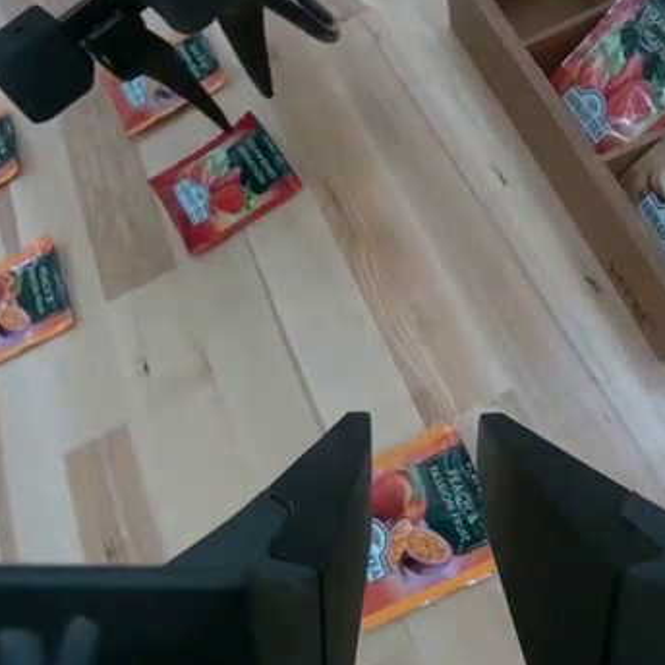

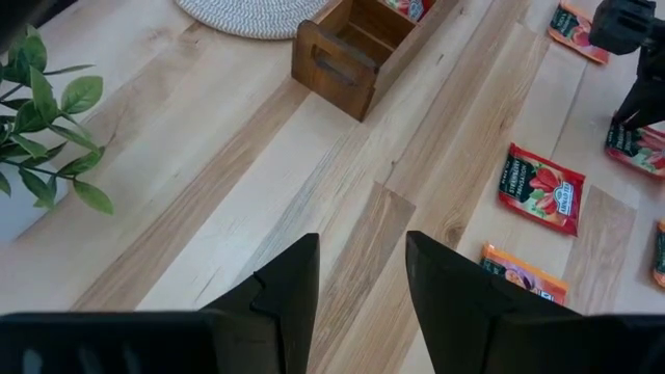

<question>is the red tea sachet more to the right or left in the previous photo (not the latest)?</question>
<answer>left</answer>
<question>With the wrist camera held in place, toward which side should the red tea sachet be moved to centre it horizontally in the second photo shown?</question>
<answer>left</answer>
